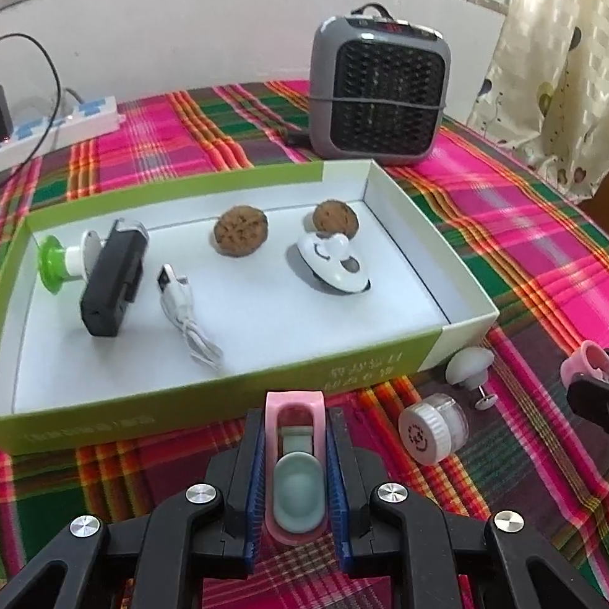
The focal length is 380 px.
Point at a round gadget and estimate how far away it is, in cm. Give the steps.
Location: (332, 267)
Opposite edges: (312, 233), (360, 292)
Span in the image = sqrt((360 - 312)**2 + (292 - 233)**2) = 76 px
Real span ~ 4.2 cm
Distance from the camera = focal length * real span / span in the image = 380 * 4.2 / 76 = 21.0 cm
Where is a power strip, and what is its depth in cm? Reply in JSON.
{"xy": [29, 138], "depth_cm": 30.2}
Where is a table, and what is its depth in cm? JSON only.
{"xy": [571, 272], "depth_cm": 24.9}
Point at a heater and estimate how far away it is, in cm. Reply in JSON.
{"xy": [380, 90], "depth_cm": 25.4}
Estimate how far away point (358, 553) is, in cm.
6.6
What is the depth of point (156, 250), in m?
0.22
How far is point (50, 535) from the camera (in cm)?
11.7
